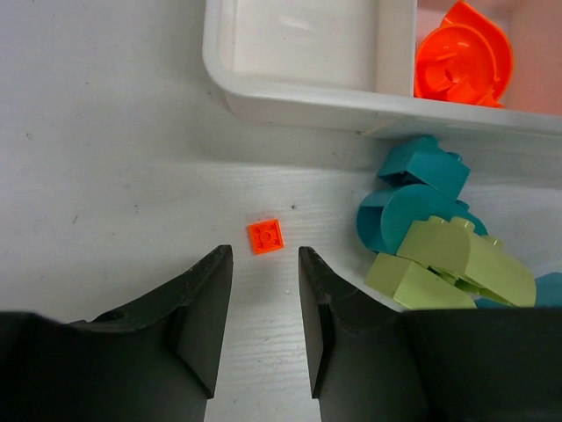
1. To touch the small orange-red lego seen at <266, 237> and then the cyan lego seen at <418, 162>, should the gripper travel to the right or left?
Right.
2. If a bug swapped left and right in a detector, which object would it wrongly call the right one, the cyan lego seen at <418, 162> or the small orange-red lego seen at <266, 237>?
The small orange-red lego.
